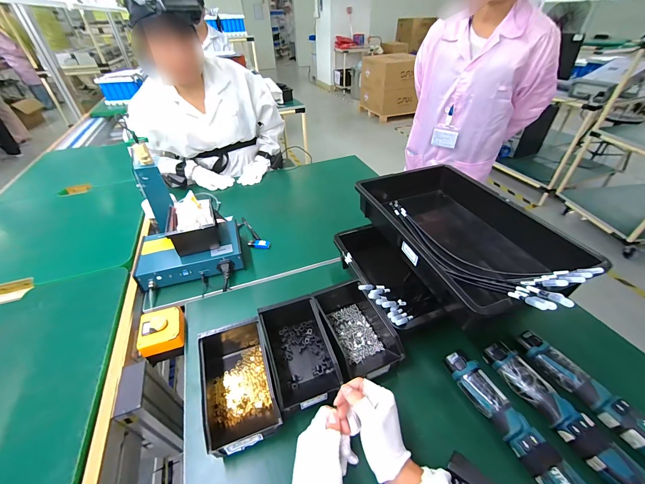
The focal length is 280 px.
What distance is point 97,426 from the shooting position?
40.3 cm

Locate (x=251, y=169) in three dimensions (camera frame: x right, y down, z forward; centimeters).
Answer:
(-28.6, -28.9, 110.1)

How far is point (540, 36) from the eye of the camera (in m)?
0.795

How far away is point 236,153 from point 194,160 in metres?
0.167

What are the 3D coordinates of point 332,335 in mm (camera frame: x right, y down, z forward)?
(17, 157, 461)

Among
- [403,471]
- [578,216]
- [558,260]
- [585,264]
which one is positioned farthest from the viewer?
[578,216]

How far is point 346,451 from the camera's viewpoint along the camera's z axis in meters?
0.363

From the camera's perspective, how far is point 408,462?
34.3cm

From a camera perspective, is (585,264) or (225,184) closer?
(585,264)

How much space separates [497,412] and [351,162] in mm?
967

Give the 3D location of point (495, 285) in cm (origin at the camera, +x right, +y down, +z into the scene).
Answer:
(28.9, 7.3, 46.0)

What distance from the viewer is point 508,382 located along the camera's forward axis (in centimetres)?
46.0

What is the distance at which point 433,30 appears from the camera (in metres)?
0.975

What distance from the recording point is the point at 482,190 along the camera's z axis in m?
0.675

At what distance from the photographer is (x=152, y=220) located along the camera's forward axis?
0.789 meters

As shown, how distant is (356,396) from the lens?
1.211 feet

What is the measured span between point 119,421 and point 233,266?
34.3 centimetres

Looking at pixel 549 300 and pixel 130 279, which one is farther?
pixel 130 279

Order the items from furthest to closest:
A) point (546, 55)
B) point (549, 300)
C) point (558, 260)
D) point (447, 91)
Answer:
point (447, 91) > point (546, 55) > point (558, 260) > point (549, 300)

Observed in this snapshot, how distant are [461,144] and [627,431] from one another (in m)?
0.935

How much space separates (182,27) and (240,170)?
46.9 cm

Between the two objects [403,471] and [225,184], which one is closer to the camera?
[403,471]

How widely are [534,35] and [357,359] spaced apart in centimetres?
102.3
